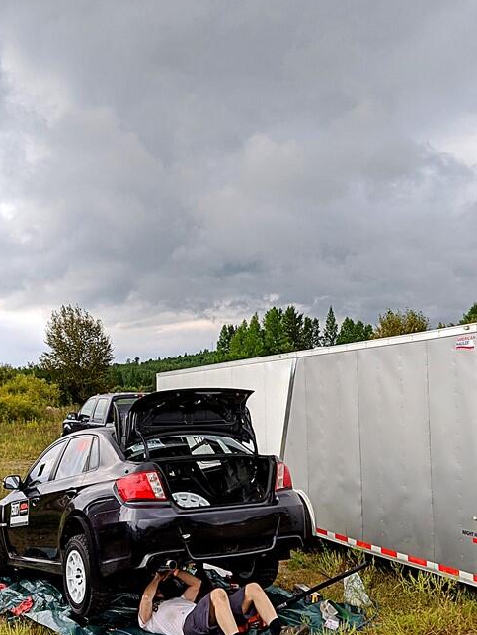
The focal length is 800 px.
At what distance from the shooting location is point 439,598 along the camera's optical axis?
6.80 m

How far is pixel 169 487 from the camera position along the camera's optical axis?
6.37 m

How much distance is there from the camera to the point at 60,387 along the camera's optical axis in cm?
4180

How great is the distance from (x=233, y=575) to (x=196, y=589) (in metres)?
0.98

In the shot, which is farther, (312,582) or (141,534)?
(312,582)

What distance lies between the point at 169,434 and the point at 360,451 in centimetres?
233

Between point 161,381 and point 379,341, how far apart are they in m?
6.79

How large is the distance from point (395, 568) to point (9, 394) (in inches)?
1315

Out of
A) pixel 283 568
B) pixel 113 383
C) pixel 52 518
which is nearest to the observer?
pixel 52 518

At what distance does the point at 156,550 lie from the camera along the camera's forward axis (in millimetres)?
6066

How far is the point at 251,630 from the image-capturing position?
6.03m

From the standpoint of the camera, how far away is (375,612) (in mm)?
6670

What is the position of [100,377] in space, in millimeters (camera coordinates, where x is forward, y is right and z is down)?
(41679, -7189, 3145)

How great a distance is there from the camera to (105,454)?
679cm

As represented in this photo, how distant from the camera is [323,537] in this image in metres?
8.91

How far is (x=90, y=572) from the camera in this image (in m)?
6.20

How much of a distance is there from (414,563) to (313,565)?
6.03 ft

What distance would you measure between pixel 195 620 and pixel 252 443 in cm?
190

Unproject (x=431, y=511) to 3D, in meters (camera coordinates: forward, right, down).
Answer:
(7.06, 1.70, 1.71)

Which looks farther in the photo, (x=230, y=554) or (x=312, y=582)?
(x=312, y=582)

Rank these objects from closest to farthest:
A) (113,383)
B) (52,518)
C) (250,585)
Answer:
(250,585), (52,518), (113,383)

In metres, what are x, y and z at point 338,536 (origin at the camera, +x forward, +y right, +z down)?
(8.60, 1.07, 2.37)

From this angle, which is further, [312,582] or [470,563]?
[312,582]
